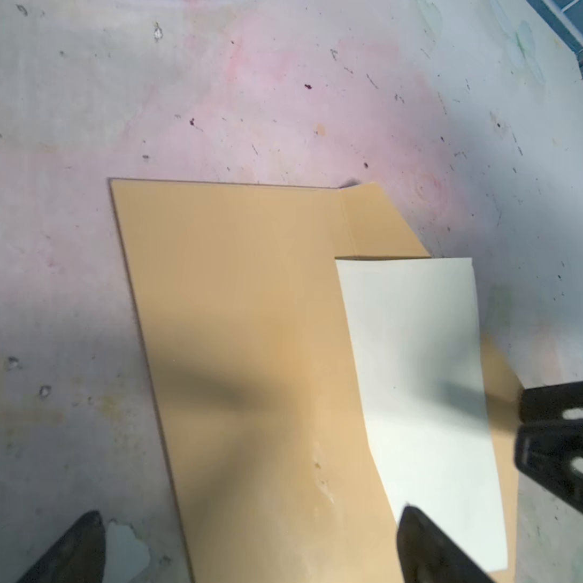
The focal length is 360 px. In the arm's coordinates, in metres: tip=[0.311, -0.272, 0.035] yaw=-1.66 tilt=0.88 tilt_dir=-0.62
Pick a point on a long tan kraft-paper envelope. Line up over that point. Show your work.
Long tan kraft-paper envelope: pixel (232, 252)
Going straight down, the gripper lands at: (204, 507)
Offset right in the picture ≈ 0.009 m
Offset up in the picture ≈ 0.083 m
Picture right, in the arm's axes = (cos(yaw), sin(yaw)) = (cos(-1.66), sin(-1.66)) = (-0.089, -0.996)
Picture up, in the arm's axes = (-sin(yaw), cos(yaw)) = (0.996, -0.089)
Move = offset right × picture right + offset up × picture up = 0.009 × (-0.089, -0.996) + 0.083 × (0.996, -0.089) = (0.082, -0.016) m
Goal = tip + move = (0.311, -0.272) + (0.082, -0.016) = (0.393, -0.288) m
Distance to move = √(0.082² + (-0.016)²) = 0.084 m
Lined up before moving (within 0.02 m)? 0.084 ≥ 0.02, so no
